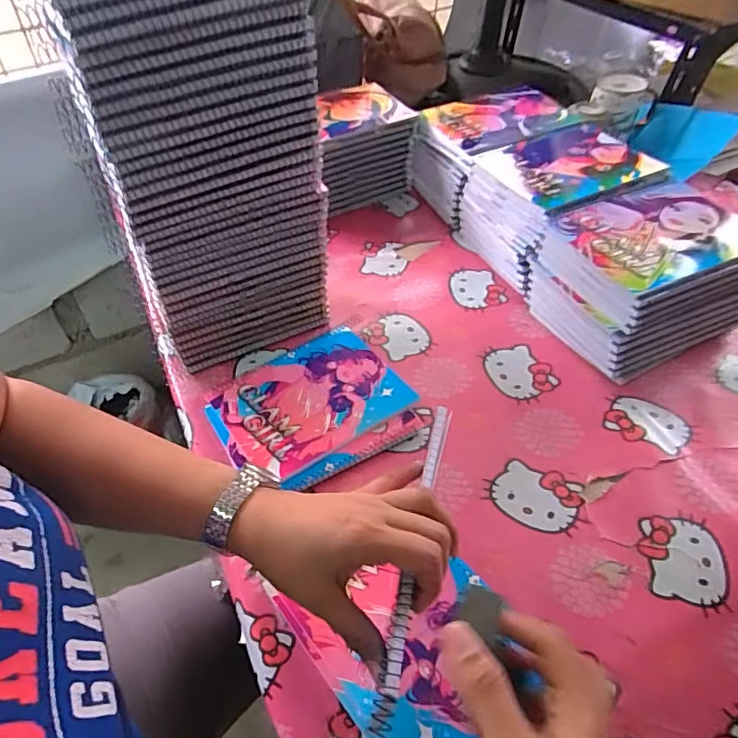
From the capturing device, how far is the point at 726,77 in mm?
1259

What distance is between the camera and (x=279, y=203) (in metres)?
0.554

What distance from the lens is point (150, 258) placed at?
1.704ft

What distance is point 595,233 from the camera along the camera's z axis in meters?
0.646

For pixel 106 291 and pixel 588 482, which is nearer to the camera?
pixel 588 482

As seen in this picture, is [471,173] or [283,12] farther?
[471,173]

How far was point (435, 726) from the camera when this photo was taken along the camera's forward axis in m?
0.380

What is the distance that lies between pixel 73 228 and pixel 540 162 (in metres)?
0.834

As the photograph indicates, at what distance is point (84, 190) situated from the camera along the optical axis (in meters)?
0.963

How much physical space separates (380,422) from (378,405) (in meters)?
0.021

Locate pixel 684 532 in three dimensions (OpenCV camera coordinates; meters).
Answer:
(0.286, 0.153, 0.520)

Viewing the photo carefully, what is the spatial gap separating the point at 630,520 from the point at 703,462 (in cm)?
11.2

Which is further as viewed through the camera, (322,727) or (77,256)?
(77,256)

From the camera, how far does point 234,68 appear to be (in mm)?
454

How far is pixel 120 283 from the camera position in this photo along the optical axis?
3.919 feet

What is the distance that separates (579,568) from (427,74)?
903mm

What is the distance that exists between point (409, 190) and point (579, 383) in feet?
1.460

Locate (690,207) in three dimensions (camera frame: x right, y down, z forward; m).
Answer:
(0.363, -0.182, 0.681)

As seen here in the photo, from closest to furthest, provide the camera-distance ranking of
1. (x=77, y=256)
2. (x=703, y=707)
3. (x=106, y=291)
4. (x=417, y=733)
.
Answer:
1. (x=417, y=733)
2. (x=703, y=707)
3. (x=77, y=256)
4. (x=106, y=291)

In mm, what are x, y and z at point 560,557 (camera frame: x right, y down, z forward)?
(171, 174, 500)

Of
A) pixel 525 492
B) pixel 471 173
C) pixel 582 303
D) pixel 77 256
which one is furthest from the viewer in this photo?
pixel 77 256

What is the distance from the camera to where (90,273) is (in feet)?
3.439

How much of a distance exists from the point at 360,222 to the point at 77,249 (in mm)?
585
